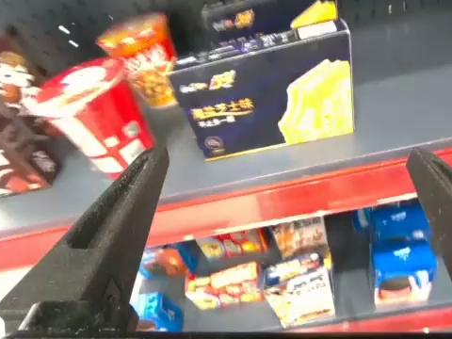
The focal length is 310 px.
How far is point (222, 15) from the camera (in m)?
0.364
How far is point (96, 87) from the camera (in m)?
0.284
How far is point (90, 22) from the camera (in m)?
0.473
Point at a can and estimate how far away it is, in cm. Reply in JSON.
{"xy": [137, 40], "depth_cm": 37.2}
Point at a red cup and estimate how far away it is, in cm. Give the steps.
Position in the image: (87, 102)
Endpoints: (71, 139), (129, 87)
Size in pixels = √((129 − 71)² + (139 − 87)²) = 78 px
Real size ≈ 7.4 cm
Distance = focal length × real size / size in pixels = 310 × 7.4 / 78 = 29.4 cm
